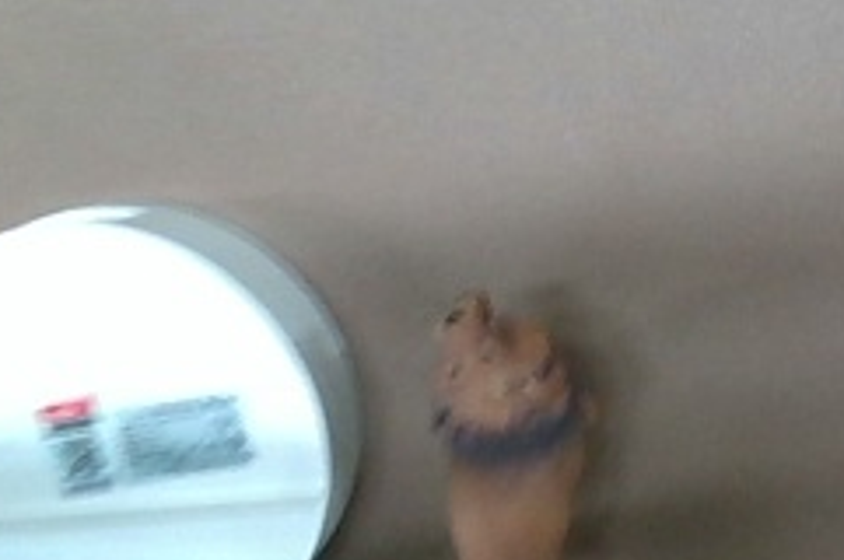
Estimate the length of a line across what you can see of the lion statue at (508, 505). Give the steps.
Actual size ≈ 3.0 cm
Endpoints: (450, 505), (576, 505)
Size in pixels = 576 - 450 = 126 px
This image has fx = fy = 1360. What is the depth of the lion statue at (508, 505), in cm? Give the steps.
Depth = focal length · actual size / size in pixels = 1360 · 3.0 / 126 = 32.4 cm
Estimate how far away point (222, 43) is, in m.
0.336
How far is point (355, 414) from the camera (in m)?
0.359
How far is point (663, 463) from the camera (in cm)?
36.2
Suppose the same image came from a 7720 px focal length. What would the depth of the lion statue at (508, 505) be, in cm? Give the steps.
Depth = focal length · actual size / size in pixels = 7720 · 3.0 / 126 = 183.8 cm
